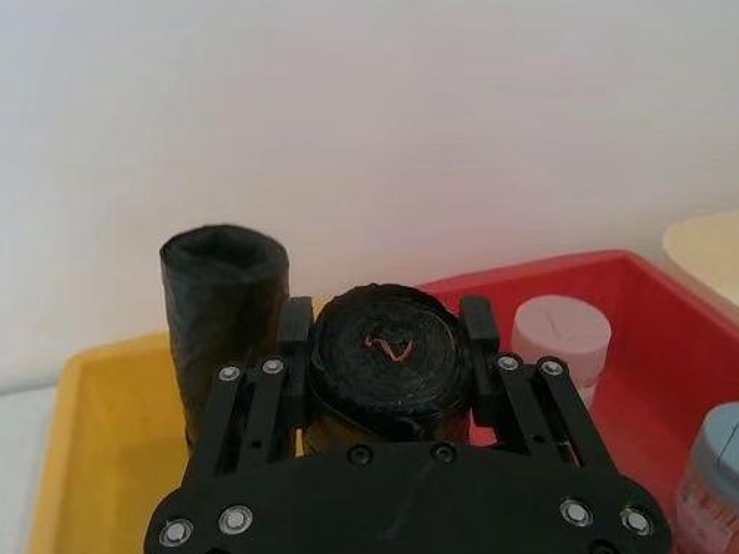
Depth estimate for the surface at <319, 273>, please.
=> 0.422 m
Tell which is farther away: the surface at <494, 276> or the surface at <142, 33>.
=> the surface at <494, 276>
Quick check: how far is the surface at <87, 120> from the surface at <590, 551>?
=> 0.329 m
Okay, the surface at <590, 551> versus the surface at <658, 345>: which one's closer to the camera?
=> the surface at <590, 551>
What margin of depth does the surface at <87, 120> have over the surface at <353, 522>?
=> 0.223 m
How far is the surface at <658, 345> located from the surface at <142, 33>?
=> 0.386 m
